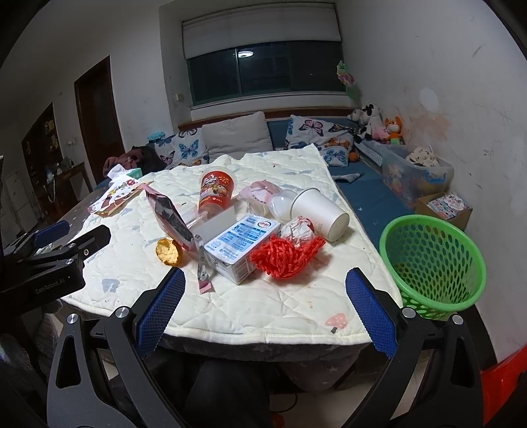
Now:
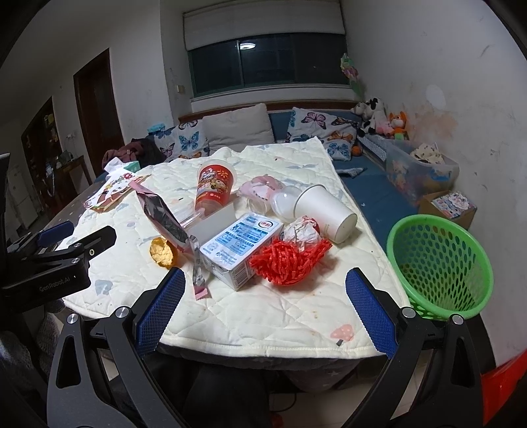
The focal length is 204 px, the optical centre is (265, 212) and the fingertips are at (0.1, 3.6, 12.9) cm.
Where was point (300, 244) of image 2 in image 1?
[295, 241]
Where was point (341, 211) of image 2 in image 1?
[334, 211]
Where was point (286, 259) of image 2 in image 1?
[283, 253]
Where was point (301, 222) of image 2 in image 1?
[297, 221]
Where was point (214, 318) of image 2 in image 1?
[217, 309]
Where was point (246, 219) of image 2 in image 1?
[246, 220]
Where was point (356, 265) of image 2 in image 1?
[352, 263]
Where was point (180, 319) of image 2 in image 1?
[185, 311]
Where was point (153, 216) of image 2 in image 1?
[163, 216]
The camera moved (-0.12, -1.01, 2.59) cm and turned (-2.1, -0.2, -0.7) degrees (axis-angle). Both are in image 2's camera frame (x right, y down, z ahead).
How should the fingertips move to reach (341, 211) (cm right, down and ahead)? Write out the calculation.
Same point in image 1: (334, 211)
Lens distortion: small
Corrected for the turn = (334, 211) rotated by (2.1, 0.2, 0.7) degrees = (335, 204)
Disparity in y = 204 - 211 = -7 px, too small to triangulate
Depth: about 27.3 cm
Right of the camera: about 10.7 cm
Down from the camera: about -0.2 cm
Offset = (right, down, depth) - fingertips = (10.7, -0.2, 27.3) - (0.1, 3.6, 12.9) = (10.6, -3.8, 14.4) cm
Between the fingers? no
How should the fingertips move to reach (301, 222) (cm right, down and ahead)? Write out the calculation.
Same point in image 1: (297, 221)
Lens distortion: small
Corrected for the turn = (297, 221) rotated by (2.1, 0.2, 0.7) degrees = (298, 214)
Disparity in y = 214 - 222 = -8 px, too small to triangulate
Depth: about 26.2 cm
Right of the camera: about 4.8 cm
Down from the camera: about 1.2 cm
Offset = (right, down, depth) - fingertips = (4.8, 1.2, 26.2) - (0.1, 3.6, 12.9) = (4.7, -2.4, 13.3) cm
Between the fingers? no
